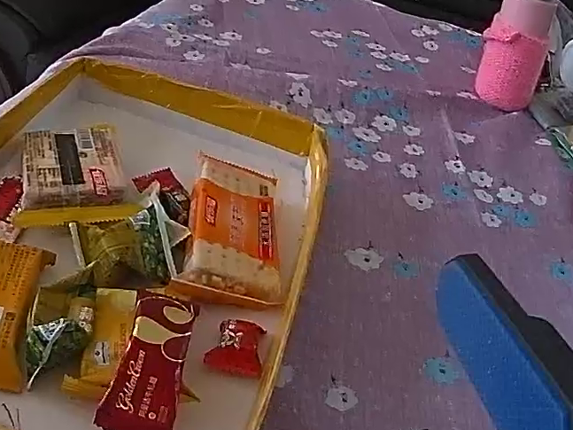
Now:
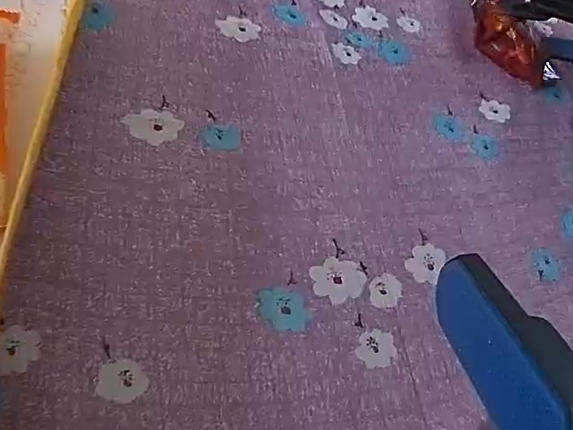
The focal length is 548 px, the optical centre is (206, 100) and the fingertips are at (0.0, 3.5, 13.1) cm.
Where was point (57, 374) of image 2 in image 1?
[302, 390]
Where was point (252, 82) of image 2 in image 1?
[427, 236]
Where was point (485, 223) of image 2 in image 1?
out of view
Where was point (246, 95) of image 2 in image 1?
[423, 244]
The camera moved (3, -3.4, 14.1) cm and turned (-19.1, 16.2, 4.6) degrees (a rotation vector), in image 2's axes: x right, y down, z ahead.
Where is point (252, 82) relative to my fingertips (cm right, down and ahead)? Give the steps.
In image 1: (427, 236)
Lens distortion: too large to triangulate
Estimated depth ≈ 29.3 cm
Right of the camera = (x - centre x) * depth / focal length = (252 - 206) * 29.3 / 548 = 2.5 cm
Down from the camera = (y - centre y) * depth / focal length = (82 - 100) * 29.3 / 548 = -1.0 cm
From the fingertips = (right, down, depth) - fingertips = (2.5, -1.0, 29.3) - (0.0, 3.5, 13.1) = (2.5, -4.5, 16.2) cm
Would closing now pinch that exact spot? no
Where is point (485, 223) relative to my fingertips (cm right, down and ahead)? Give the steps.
In image 1: out of view, so can't triangulate
Estimated depth ≈ 26.2 cm
Right of the camera ≈ 15.1 cm
Down from the camera ≈ 6.6 cm
From the fingertips = (right, down, depth) - fingertips = (15.1, 6.6, 26.2) - (0.0, 3.5, 13.1) = (15.1, 3.1, 13.1) cm
Would closing now pinch that exact spot? no
